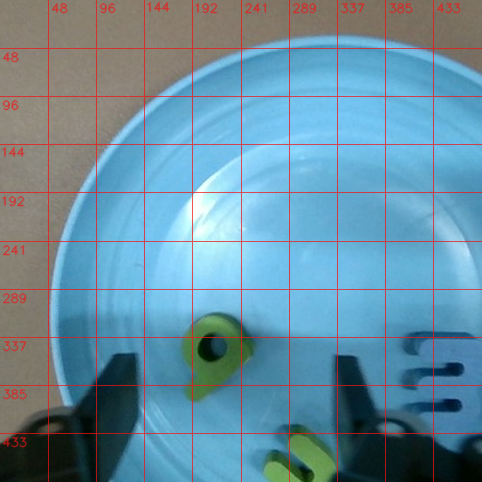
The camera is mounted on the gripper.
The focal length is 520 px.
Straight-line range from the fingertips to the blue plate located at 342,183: 8.6 cm.
